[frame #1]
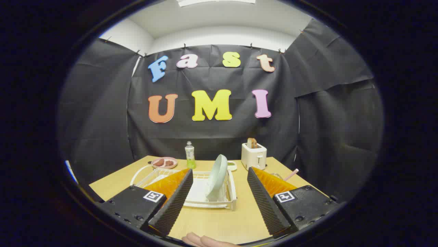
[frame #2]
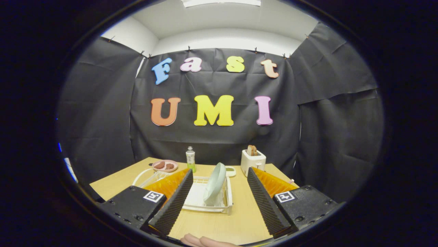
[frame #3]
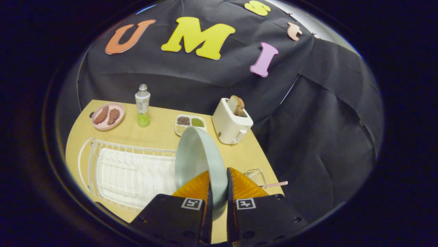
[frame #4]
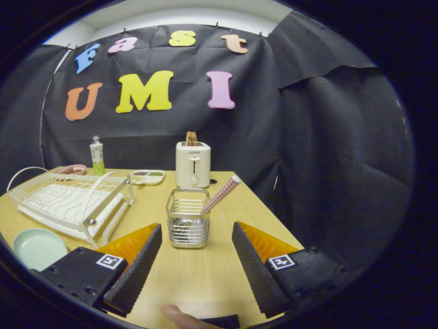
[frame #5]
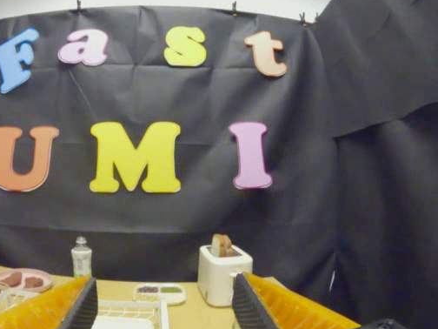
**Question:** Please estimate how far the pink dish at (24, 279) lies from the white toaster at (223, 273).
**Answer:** 637 mm

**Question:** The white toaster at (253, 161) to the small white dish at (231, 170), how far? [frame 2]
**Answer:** 214 mm

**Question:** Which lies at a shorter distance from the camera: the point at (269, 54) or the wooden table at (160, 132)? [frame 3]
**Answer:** The wooden table at (160, 132)

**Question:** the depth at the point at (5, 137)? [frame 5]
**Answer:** 901 mm

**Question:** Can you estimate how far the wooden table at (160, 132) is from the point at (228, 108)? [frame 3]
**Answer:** 343 mm

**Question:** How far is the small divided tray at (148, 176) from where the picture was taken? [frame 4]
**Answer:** 578 mm

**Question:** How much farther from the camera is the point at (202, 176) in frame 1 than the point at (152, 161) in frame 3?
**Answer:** 207 mm

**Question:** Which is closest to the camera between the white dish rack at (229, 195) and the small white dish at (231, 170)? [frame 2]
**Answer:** The white dish rack

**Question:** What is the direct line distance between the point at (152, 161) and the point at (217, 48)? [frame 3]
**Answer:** 710 mm

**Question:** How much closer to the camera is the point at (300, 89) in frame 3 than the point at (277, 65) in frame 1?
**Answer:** 233 mm

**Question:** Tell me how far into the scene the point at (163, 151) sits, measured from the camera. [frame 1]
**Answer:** 916 mm

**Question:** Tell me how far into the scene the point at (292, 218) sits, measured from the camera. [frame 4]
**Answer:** 742 mm

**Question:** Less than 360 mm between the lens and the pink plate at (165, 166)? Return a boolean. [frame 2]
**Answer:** False

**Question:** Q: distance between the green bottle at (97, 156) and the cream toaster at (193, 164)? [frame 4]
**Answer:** 438 mm

